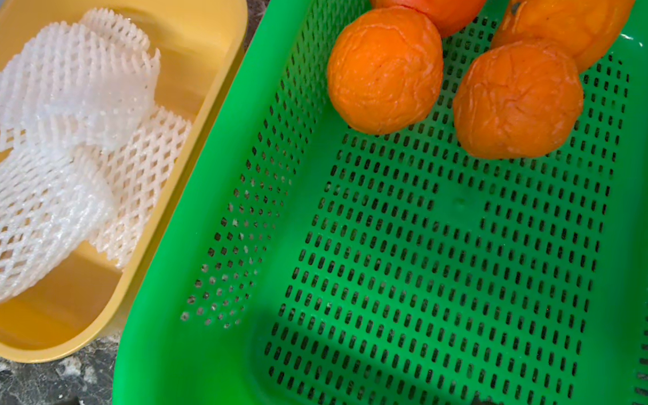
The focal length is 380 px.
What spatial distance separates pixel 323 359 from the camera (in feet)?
0.767

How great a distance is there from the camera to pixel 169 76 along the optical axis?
0.925ft

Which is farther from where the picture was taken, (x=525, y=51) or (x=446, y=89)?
(x=446, y=89)

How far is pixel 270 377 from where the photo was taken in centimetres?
22.9

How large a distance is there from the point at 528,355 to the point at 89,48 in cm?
32.0

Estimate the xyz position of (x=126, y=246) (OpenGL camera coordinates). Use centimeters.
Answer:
(-11.5, -2.4, -20.9)

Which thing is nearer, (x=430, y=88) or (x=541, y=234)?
(x=430, y=88)

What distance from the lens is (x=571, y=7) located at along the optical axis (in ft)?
0.781

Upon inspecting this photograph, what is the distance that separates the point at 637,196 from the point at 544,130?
0.097 m

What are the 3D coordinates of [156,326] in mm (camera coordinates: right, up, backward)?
(-69, -47, -148)

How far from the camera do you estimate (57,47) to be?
219mm

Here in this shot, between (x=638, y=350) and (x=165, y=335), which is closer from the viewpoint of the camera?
(x=165, y=335)

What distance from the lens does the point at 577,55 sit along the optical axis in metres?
0.249

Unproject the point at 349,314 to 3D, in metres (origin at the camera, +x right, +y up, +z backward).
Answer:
(0.014, -0.066, -0.246)

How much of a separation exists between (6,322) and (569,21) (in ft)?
1.155

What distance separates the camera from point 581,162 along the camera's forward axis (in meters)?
0.276

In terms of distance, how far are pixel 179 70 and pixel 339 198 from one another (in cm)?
15.4

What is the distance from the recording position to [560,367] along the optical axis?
0.245m

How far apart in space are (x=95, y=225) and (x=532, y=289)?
0.258 m

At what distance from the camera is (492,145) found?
23.8cm

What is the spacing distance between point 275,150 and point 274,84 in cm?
3.7

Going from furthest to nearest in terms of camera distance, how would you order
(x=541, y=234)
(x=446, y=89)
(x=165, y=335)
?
(x=446, y=89), (x=541, y=234), (x=165, y=335)

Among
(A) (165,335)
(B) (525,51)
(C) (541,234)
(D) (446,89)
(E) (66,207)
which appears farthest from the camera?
(D) (446,89)
